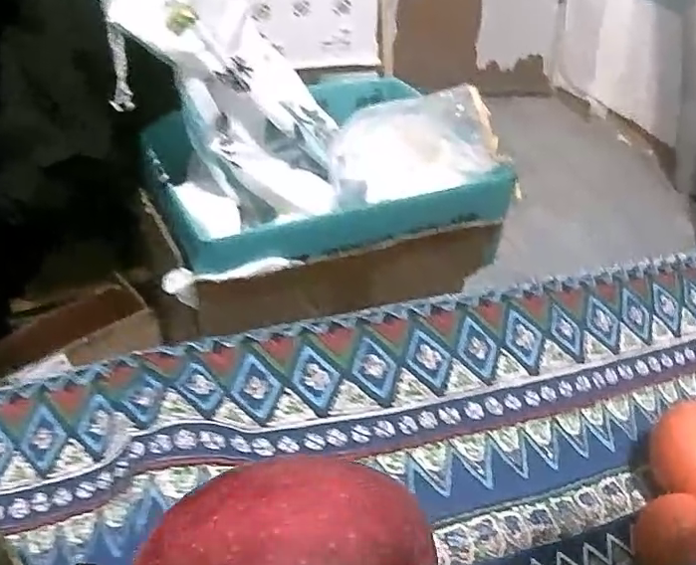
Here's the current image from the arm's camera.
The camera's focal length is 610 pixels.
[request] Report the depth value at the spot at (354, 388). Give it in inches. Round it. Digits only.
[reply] 14
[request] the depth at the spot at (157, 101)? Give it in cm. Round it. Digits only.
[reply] 65
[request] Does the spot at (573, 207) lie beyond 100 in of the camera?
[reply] No.
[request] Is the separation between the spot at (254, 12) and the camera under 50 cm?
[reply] No.
